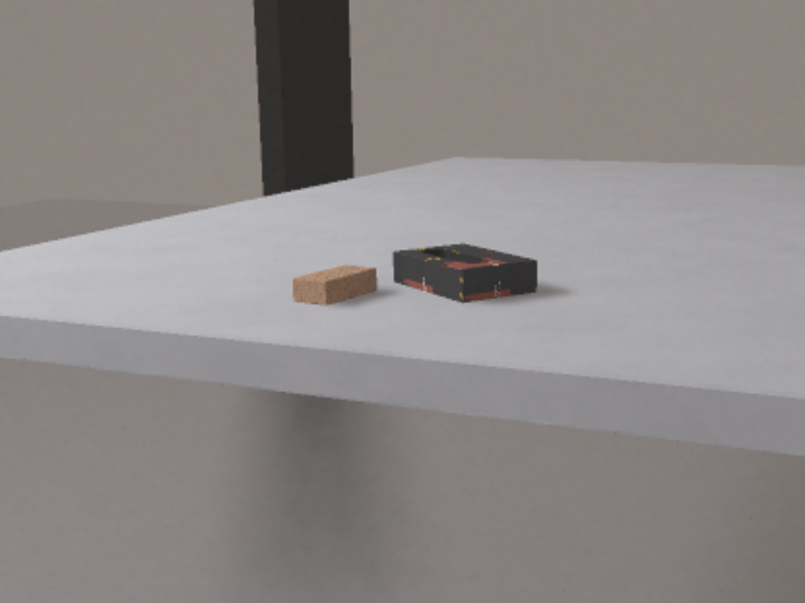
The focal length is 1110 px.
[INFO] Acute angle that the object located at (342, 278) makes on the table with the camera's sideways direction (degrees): 56
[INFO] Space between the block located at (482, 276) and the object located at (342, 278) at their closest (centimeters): 2.5
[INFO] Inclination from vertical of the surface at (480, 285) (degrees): 0
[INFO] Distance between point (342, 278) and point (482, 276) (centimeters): 8.9
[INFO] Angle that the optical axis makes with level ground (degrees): 12
